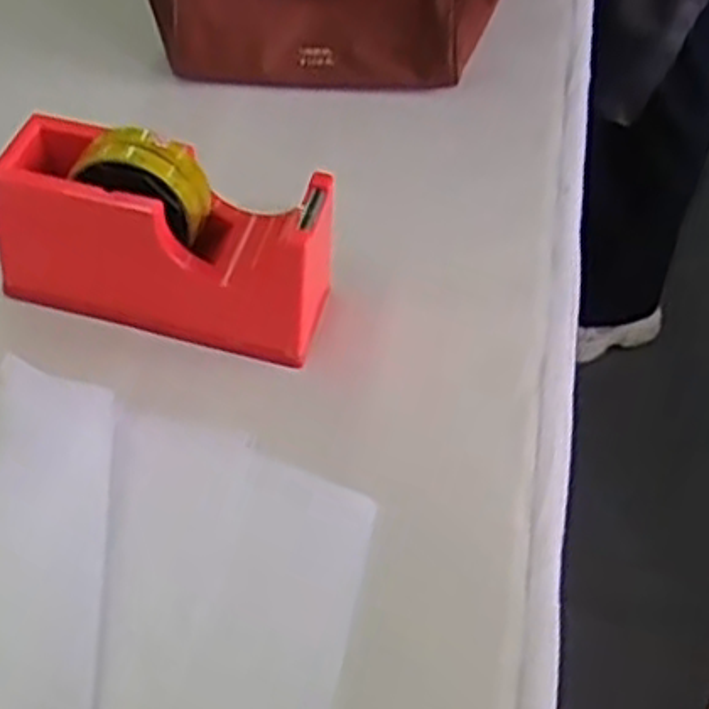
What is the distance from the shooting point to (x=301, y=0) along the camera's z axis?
0.814 meters

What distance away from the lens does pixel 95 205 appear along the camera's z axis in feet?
1.948

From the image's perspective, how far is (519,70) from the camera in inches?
34.63

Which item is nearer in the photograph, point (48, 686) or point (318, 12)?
point (48, 686)

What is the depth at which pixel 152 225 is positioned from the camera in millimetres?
601

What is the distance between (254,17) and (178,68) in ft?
0.254

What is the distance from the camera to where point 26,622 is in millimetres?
509

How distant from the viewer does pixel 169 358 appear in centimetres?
66.0

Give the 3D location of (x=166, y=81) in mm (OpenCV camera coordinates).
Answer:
(-159, -231, 858)

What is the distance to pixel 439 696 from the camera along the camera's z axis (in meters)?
0.557

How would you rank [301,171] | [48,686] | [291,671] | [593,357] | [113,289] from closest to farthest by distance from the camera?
[48,686], [291,671], [113,289], [301,171], [593,357]

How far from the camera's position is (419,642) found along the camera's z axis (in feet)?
1.882

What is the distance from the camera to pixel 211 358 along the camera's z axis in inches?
25.82

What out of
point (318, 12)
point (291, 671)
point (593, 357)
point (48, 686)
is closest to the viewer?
point (48, 686)

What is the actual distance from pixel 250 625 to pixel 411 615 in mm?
87

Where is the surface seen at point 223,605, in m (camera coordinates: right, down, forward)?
(-0.069, 0.131, 0.560)

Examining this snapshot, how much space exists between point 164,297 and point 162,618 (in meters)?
0.193

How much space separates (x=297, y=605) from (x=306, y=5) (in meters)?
0.481

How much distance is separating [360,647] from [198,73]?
496 millimetres

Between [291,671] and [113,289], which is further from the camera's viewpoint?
[113,289]

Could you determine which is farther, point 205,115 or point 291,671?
point 205,115

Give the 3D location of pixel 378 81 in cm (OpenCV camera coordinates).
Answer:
(2.1, -22.2, 84.2)

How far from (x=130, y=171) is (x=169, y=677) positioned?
277mm
